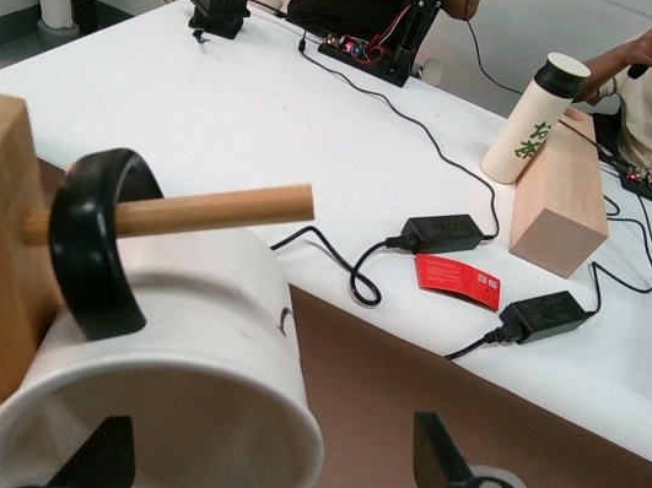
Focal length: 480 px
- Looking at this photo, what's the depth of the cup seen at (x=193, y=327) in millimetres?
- 126 mm
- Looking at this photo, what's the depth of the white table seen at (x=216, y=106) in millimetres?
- 741 mm
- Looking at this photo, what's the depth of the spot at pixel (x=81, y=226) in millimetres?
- 112 mm
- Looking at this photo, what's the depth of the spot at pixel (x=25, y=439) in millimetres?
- 134 mm
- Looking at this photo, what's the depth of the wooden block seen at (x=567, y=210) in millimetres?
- 649 mm
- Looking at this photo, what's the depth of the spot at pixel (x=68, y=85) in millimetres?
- 670 mm
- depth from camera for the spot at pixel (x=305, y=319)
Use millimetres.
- 508 mm
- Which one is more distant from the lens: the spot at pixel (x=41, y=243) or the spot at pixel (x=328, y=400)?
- the spot at pixel (x=328, y=400)
